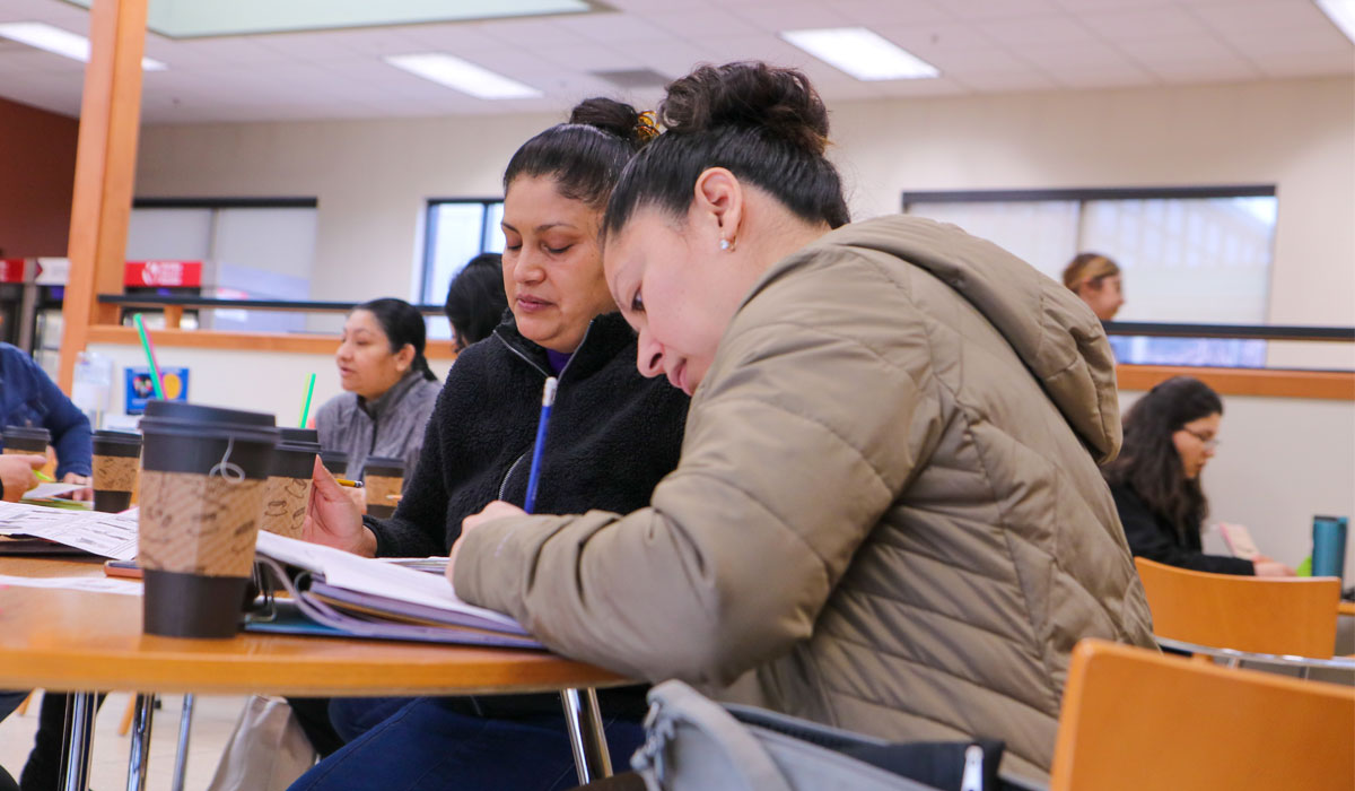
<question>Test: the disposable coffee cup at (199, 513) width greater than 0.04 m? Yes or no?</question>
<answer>yes</answer>
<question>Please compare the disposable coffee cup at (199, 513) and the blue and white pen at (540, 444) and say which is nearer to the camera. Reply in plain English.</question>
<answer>Between the disposable coffee cup at (199, 513) and the blue and white pen at (540, 444), the lens is nearest to the disposable coffee cup.</answer>
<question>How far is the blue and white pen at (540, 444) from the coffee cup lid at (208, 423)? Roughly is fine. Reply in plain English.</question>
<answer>The straight-line distance between the blue and white pen at (540, 444) and the coffee cup lid at (208, 423) is 0.5 m.</answer>
